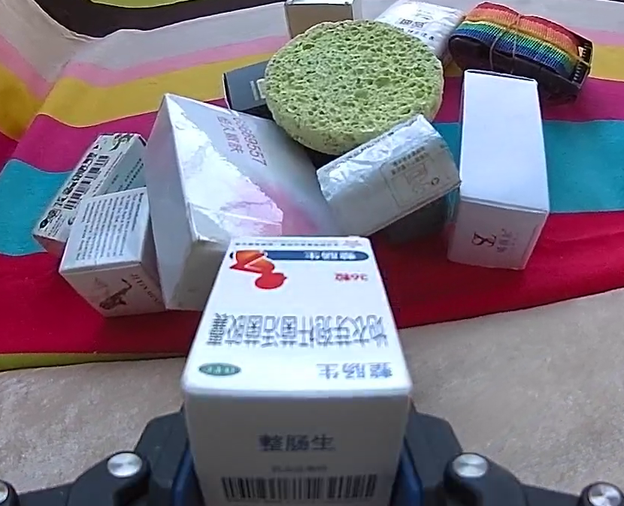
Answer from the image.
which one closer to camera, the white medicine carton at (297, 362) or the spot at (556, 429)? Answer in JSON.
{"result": "white medicine carton"}
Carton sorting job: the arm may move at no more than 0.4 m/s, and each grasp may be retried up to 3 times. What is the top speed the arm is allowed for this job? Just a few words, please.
0.4 m/s
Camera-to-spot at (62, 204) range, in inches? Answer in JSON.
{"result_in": 8.5}
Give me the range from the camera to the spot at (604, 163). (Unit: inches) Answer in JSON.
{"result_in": 8.3}
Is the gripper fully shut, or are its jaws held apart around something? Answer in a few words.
Held apart around a carton
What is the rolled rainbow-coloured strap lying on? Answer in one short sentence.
The rainbow-coloured strap is lying on a striped cloth.
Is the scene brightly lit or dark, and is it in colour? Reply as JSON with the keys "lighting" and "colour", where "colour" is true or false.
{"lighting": "bright", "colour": true}
